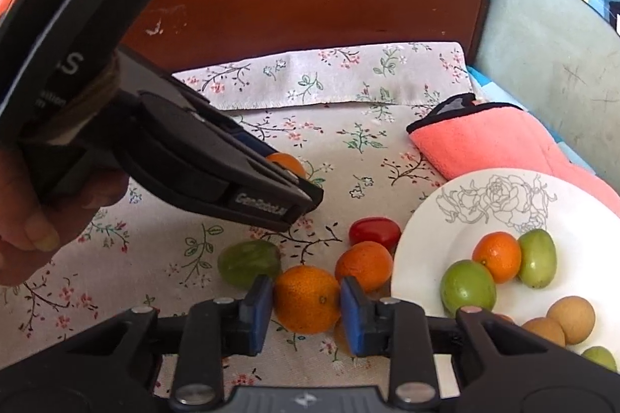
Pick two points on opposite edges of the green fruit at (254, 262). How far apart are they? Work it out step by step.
True size: about 3.5 cm
Opposite edges: (219, 272), (280, 255)
Size in pixels = sqrt((280 - 219)^2 + (272 - 255)^2) = 63 px
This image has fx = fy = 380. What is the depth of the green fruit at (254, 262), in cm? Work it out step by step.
Distance = focal length * true size / size in pixels = 380 * 3.5 / 63 = 21.1 cm
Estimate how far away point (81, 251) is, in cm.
21.6
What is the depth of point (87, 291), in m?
0.197
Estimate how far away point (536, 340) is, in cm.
6.6
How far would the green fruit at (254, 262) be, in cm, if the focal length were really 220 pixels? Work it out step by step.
Distance = focal length * true size / size in pixels = 220 * 3.5 / 63 = 12.2 cm
